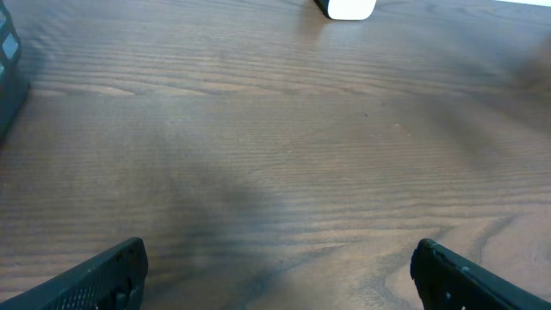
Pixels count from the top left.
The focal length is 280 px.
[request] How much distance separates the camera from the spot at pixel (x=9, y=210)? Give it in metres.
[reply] about 0.190 m
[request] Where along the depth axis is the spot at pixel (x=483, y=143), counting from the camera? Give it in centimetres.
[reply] about 33.6 cm
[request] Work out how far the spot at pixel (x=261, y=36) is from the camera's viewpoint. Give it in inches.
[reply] about 14.9 in
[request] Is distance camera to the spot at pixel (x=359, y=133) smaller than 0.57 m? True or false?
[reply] true
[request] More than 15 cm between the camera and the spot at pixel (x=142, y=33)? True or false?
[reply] true
